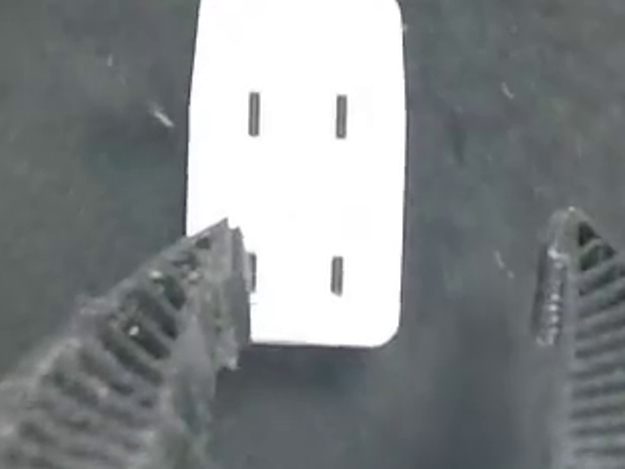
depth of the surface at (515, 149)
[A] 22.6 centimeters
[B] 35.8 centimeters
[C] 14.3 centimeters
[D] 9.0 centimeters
C
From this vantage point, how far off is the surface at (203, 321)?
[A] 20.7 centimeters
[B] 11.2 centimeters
B
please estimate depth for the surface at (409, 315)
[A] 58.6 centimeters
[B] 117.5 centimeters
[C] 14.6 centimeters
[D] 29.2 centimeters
C
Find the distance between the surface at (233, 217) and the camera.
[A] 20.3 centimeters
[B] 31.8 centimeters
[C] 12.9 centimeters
C
